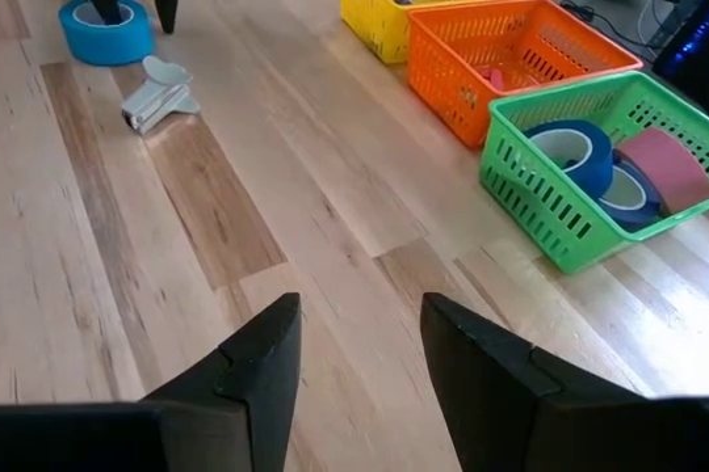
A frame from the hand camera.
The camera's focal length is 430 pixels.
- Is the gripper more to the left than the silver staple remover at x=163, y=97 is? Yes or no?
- No
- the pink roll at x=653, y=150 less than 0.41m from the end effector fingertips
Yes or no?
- Yes
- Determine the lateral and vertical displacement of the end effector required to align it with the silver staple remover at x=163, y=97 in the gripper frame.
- 119mm left, then 43mm up
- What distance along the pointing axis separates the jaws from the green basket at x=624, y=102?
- 238mm
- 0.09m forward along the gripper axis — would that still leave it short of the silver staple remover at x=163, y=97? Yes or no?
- Yes
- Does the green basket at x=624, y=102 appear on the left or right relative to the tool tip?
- Right
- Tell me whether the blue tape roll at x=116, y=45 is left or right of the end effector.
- Left
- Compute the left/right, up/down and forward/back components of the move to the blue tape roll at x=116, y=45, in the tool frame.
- 169mm left, then 78mm up, then 245mm forward
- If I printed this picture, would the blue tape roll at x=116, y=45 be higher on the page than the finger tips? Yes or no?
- Yes
